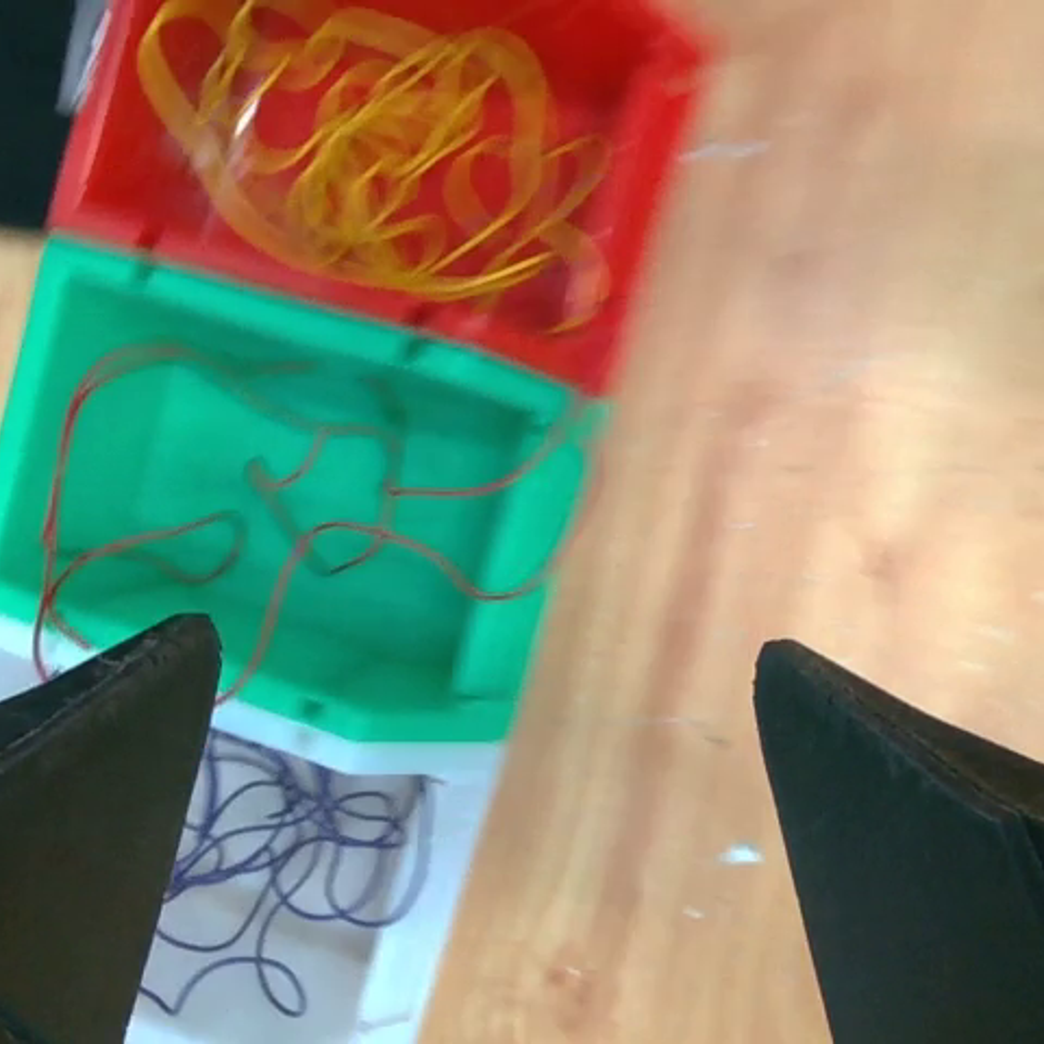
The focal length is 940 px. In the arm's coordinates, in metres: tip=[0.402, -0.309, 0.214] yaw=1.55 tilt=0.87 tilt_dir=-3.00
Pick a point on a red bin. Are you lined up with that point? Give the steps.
Red bin: pixel (620, 59)
Going straight down, the gripper lands at: (594, 575)
Offset right in the picture ≈ 0.010 m
Offset up in the picture ≈ 0.168 m
Picture right, in the arm's axes = (cos(yaw), sin(yaw)) = (cos(1.55), sin(1.55)) = (0.021, 1.000)
Picture up, in the arm's axes = (-sin(yaw), cos(yaw)) = (-1.000, 0.021)
Move = offset right * picture right + offset up * picture up = 0.010 * (0.021, 1.000) + 0.168 * (-1.000, 0.021) = (-0.168, 0.014) m
New position = tip + move = (0.402, -0.309) + (-0.168, 0.014) = (0.234, -0.295) m
Length of the move = sqrt((-0.168)^2 + 0.014^2) = 0.169 m
Lined up (within 0.02 m)? 0.169 >= 0.02, so no
